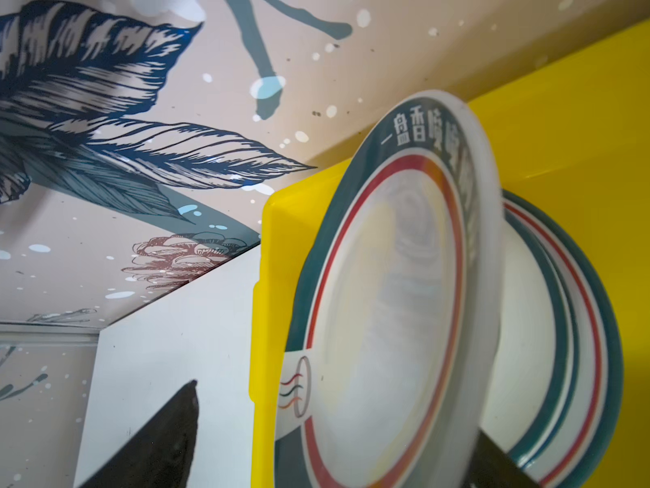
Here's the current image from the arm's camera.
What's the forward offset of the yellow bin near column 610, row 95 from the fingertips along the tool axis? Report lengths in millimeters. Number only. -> 98
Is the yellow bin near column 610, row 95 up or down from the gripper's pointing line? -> up
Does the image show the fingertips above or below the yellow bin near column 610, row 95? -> below
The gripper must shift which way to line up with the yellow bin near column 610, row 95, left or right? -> right
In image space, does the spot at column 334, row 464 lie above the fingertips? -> no
